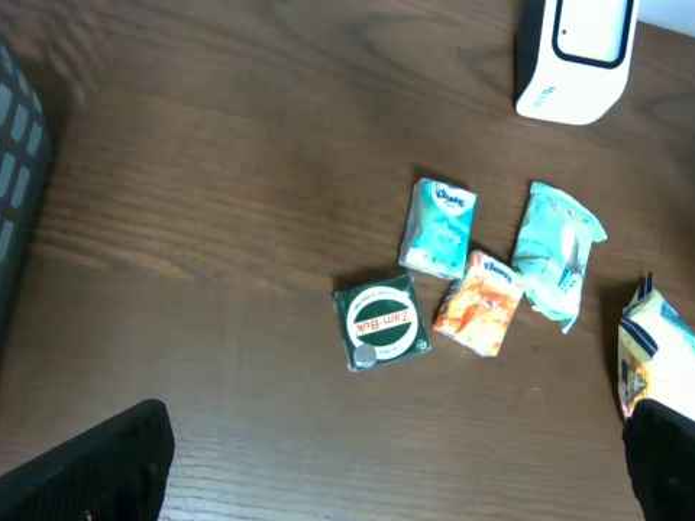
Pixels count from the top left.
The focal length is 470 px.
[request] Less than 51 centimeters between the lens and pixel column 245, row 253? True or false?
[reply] true
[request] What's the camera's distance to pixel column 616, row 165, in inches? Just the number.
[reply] 17.5
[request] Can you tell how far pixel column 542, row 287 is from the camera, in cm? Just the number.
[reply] 36.6
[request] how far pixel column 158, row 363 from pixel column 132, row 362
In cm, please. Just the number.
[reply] 1.8
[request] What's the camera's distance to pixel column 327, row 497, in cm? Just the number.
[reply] 35.6
